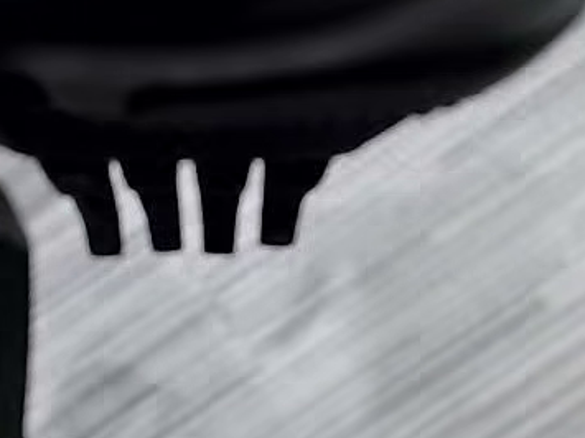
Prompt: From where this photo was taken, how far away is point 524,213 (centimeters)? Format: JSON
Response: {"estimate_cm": 66.4}

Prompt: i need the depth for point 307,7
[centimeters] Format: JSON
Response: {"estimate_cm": 5.3}

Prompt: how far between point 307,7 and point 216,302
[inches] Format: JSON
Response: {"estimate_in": 25.8}

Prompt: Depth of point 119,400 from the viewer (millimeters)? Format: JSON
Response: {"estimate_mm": 652}

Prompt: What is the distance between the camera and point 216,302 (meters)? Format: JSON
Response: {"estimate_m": 0.683}

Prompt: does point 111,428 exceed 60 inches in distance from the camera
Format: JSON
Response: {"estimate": false}

